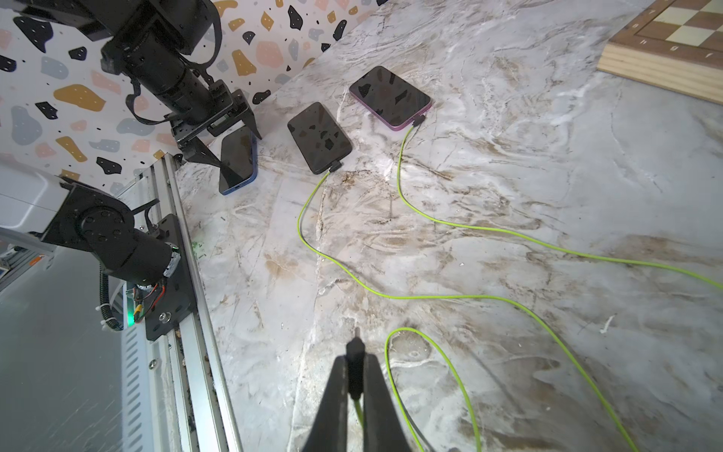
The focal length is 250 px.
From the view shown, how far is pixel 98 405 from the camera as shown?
0.310 meters

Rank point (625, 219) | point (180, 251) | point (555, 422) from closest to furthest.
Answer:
1. point (555, 422)
2. point (625, 219)
3. point (180, 251)

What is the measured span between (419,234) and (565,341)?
0.146 metres

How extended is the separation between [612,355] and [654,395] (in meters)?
0.026

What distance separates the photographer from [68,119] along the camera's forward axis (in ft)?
1.529

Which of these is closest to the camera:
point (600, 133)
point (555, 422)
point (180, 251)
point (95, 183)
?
point (555, 422)

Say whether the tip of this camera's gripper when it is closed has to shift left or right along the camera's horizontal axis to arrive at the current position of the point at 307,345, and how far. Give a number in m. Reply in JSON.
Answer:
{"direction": "left", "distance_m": 0.051}

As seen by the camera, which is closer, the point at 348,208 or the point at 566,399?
the point at 566,399

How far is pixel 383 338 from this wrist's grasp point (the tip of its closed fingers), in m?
0.157

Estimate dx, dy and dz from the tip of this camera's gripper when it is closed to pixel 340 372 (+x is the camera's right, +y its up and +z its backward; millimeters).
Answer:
(-6, 5, 12)

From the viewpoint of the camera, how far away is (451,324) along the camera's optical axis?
9.00 inches

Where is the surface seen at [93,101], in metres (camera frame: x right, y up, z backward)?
(-0.489, 0.214, -0.470)

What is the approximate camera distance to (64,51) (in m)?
0.421

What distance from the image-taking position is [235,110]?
39.0 cm

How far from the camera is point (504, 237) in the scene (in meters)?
0.249

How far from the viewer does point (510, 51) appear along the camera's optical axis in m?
0.372

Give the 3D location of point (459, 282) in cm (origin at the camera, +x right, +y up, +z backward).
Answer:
(10.0, -5.2, -24.3)

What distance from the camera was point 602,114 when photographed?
277mm

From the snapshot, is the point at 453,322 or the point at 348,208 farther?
the point at 348,208

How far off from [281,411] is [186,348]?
156 mm

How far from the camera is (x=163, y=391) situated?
0.953ft

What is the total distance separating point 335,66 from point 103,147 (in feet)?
1.629

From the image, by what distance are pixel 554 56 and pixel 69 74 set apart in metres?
0.767

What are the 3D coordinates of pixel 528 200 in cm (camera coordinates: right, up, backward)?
(17.6, 2.3, -25.9)

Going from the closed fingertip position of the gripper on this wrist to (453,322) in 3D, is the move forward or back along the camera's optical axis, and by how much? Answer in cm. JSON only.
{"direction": "forward", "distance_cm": 13.4}

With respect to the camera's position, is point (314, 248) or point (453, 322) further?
point (314, 248)

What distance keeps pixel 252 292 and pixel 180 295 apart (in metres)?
0.109
